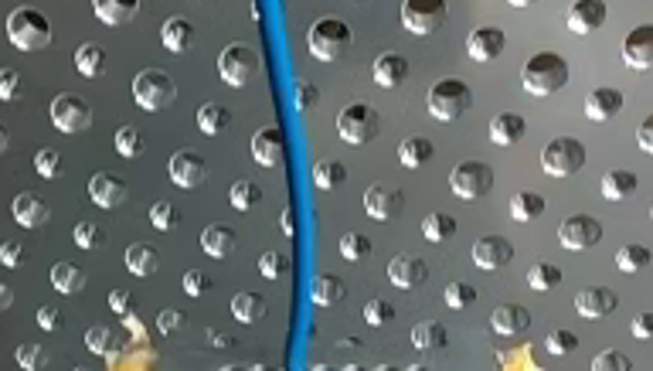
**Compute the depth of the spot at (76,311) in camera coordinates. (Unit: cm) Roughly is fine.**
The estimated depth of the spot at (76,311) from the camera is 25 cm.

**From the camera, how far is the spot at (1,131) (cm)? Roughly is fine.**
Seen from the camera, the spot at (1,131) lies at a depth of 23 cm.

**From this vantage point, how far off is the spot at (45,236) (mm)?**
From the viewpoint of this photo, the spot at (45,236) is 242 mm away.

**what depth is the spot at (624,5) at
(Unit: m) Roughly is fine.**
From the lens, the spot at (624,5) is about 0.21 m away.

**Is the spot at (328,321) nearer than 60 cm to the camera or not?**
yep

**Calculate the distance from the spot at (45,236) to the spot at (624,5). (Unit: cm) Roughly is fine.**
The distance of the spot at (45,236) from the spot at (624,5) is about 14 cm.

